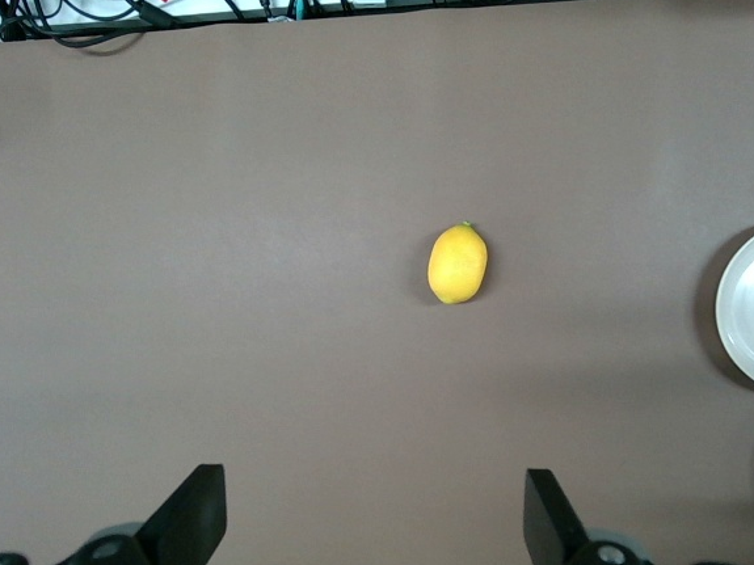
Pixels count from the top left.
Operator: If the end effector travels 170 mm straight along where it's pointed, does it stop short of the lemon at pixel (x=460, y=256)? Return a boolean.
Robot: true
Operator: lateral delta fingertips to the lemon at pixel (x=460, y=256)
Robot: 66 mm right or so.
